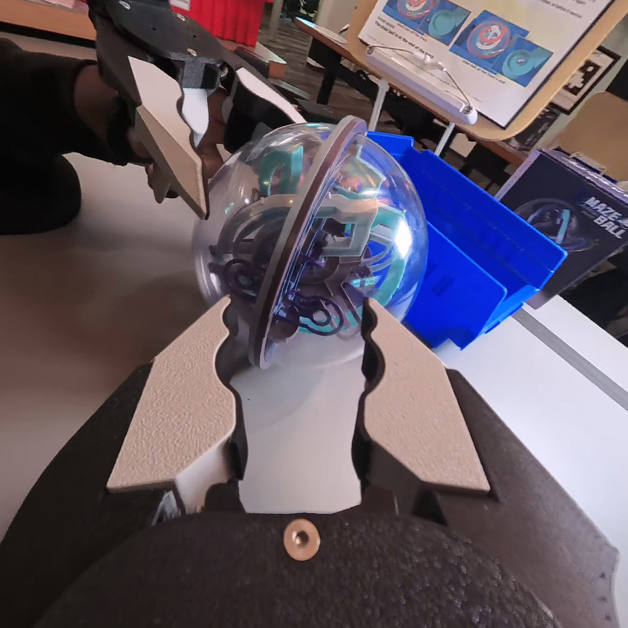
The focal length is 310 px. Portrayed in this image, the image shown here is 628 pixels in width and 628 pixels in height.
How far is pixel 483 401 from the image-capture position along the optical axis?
0.265 ft

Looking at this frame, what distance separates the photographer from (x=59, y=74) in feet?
0.712

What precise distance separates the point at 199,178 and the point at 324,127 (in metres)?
0.075

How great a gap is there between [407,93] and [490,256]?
302 millimetres

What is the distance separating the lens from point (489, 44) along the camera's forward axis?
1.493 feet

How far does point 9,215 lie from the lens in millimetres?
236

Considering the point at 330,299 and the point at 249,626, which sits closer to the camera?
the point at 249,626

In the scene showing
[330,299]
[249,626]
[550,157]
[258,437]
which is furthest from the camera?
[550,157]

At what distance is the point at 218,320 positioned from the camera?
110 mm

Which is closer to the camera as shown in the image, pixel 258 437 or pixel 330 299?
pixel 330 299

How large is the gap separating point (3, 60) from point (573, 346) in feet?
2.265

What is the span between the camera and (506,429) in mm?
73

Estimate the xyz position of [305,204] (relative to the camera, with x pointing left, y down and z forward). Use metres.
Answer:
(0.004, -0.046, 0.133)

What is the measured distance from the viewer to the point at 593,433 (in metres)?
0.347

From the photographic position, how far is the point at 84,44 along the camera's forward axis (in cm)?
53.8

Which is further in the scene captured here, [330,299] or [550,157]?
[550,157]

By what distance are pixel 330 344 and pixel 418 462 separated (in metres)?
0.106

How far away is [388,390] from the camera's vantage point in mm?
83

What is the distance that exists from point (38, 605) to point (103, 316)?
0.221 metres

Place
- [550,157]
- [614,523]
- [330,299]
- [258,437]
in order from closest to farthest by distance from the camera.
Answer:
1. [330,299]
2. [258,437]
3. [614,523]
4. [550,157]

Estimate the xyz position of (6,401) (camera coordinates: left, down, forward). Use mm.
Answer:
(179, 51, 169)

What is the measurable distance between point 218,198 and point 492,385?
1.089 feet

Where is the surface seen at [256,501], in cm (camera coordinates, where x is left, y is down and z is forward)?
(3.6, 11.6, 18.3)
